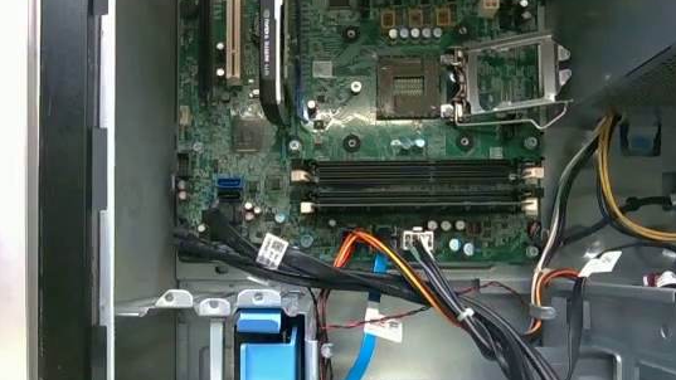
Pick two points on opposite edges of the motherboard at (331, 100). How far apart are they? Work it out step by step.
Real size ≈ 23.6 cm
Edges: (179, 98), (540, 105)
Size in pixels = sqrt((540 - 179)^2 + (105 - 98)^2) = 361 px
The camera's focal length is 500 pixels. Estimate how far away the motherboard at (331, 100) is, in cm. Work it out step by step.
Distance = focal length * real size / size in pixels = 500 * 23.6 / 361 = 32.7 cm
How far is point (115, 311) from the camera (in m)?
0.20
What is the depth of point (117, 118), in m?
0.23
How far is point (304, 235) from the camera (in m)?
0.34
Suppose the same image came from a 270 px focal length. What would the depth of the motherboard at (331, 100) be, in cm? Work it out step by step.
Distance = focal length * real size / size in pixels = 270 * 23.6 / 361 = 17.7 cm
